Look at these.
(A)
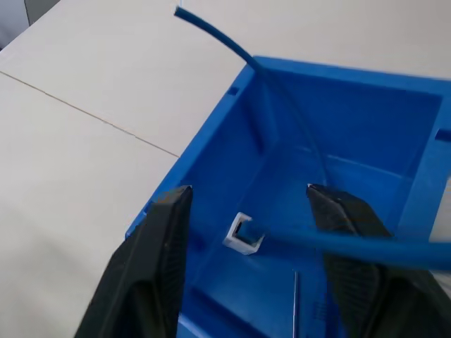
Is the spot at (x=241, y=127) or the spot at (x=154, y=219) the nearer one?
the spot at (x=154, y=219)

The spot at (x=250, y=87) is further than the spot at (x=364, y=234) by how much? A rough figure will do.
136mm

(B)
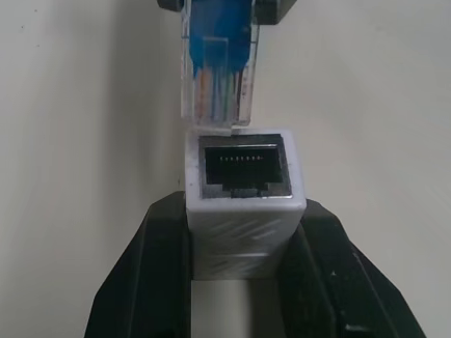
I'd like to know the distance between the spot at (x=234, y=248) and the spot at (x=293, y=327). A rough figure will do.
18mm

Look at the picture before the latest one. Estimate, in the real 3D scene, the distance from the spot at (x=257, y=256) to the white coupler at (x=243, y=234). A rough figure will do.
20mm

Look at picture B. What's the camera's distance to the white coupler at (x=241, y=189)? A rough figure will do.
75mm

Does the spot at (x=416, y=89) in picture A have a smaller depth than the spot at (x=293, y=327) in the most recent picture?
no

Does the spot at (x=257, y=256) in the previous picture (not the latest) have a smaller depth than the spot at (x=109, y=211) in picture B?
no

